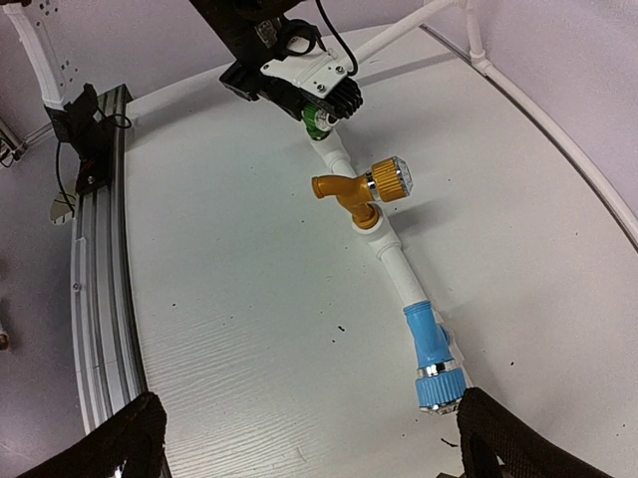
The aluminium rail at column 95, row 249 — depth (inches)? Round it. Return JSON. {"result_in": 17}
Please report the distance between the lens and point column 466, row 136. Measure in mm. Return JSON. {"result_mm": 497}
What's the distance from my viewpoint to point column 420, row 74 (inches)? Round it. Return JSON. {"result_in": 23}
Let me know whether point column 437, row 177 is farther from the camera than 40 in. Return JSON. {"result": false}
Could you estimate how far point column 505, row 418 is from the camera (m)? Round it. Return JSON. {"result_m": 0.07}
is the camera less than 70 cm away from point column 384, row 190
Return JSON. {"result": true}
